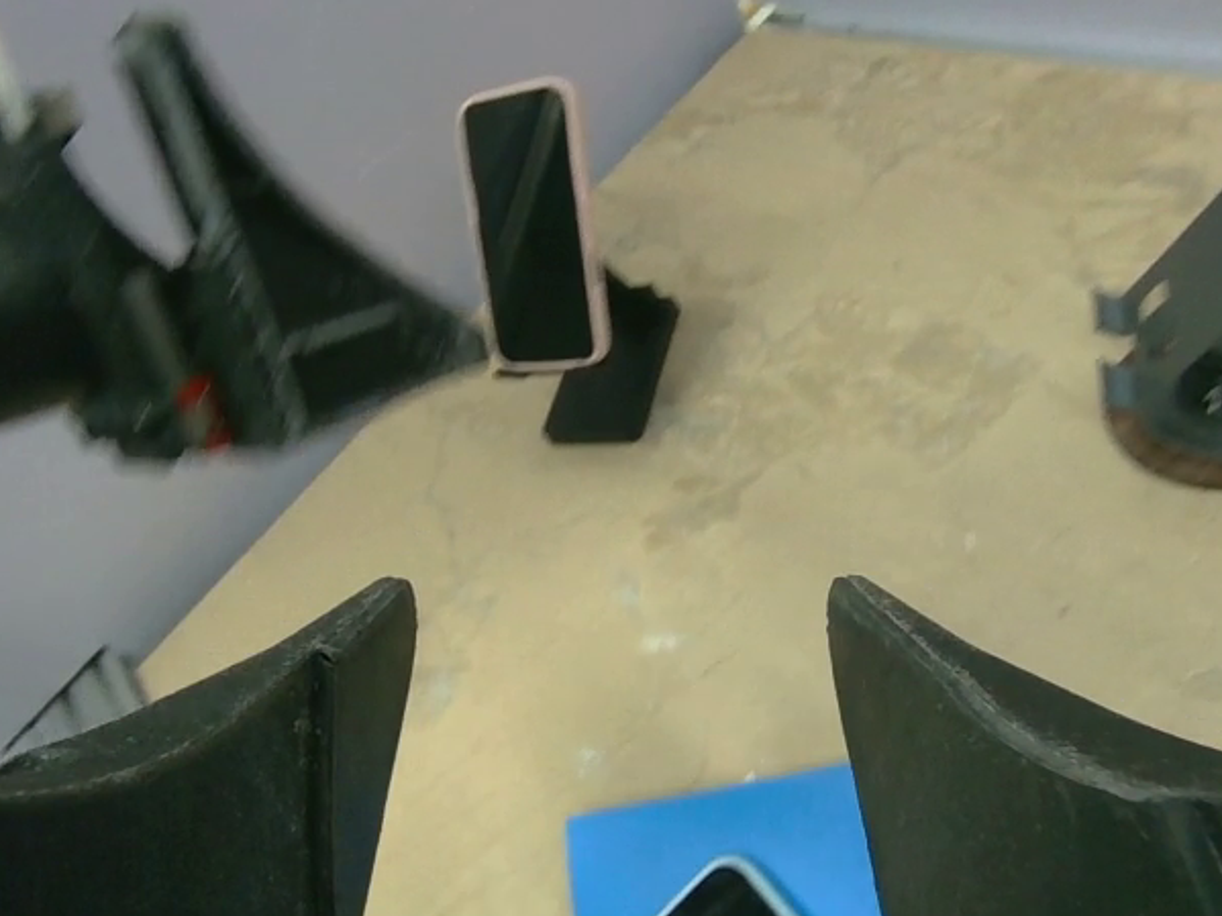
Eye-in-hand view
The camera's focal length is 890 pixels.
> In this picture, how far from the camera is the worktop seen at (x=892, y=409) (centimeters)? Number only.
47.7
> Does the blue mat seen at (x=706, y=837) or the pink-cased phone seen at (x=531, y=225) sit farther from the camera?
pink-cased phone
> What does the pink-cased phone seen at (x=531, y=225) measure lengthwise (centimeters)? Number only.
15.4
